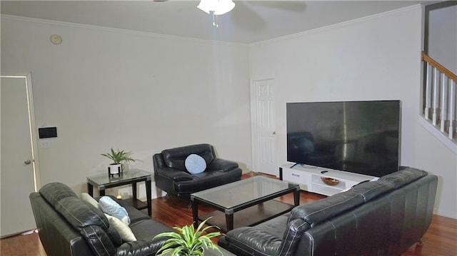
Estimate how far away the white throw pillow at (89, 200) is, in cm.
273.2
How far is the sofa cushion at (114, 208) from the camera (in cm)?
264.5
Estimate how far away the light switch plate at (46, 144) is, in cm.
405.1
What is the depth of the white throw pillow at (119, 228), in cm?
238.1
